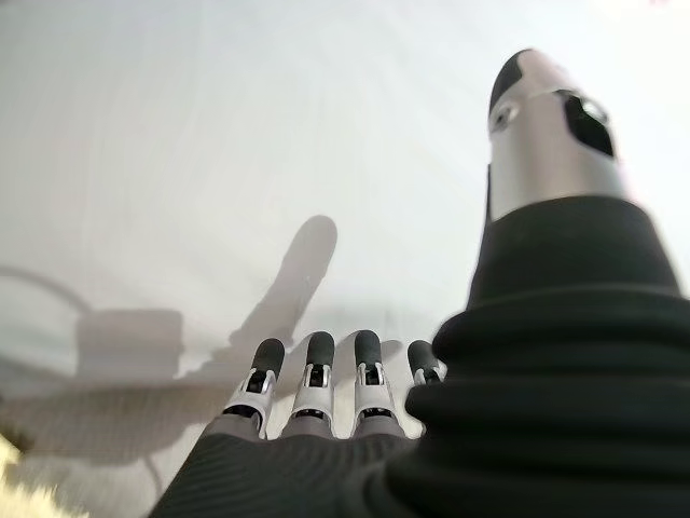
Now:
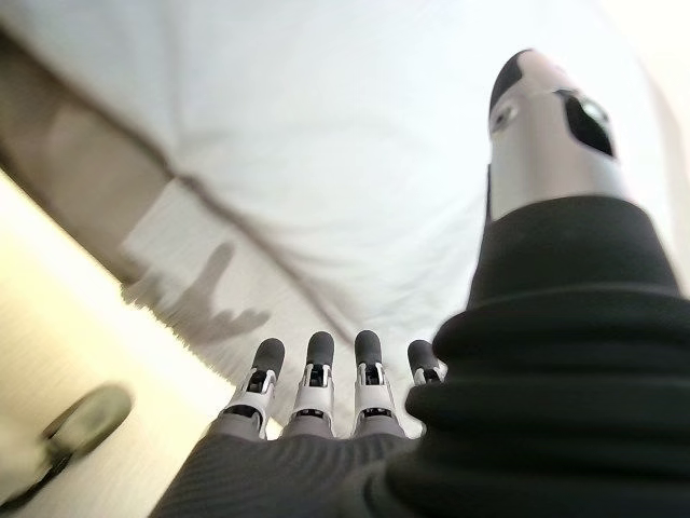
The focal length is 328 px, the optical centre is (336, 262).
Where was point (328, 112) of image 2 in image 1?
[297, 165]
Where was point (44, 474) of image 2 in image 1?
out of view
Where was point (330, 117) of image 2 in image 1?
[300, 171]
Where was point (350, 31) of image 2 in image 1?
[331, 43]
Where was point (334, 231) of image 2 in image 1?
hidden
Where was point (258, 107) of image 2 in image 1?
[173, 163]
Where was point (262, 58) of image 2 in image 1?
[184, 85]
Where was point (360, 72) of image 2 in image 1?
[348, 101]
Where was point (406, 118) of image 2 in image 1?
[426, 166]
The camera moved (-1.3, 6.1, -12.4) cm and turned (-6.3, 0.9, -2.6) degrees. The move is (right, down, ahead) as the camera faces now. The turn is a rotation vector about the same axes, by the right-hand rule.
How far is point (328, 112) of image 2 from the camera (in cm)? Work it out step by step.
In image 1: (297, 165)
Lens distortion: small
Without the rotation = (297, 165) rotated by (6.3, -0.9, 2.6) degrees = (296, 122)
Disparity in x = 296 - 328 = -32 px
Pixels from centre = 296 - 336 = -40 px
Depth = (focal length * move right - pixels from centre * move ahead) / disparity = (328 * (-1.3) - (-40) * (-12.4)) / (-32) = (-426.4 - 496) / (-32) = -922.4 / (-32) = 28.8 cm
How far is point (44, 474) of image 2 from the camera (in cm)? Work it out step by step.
In image 1: out of view, so can't triangulate
Depth ~ 42.3 cm
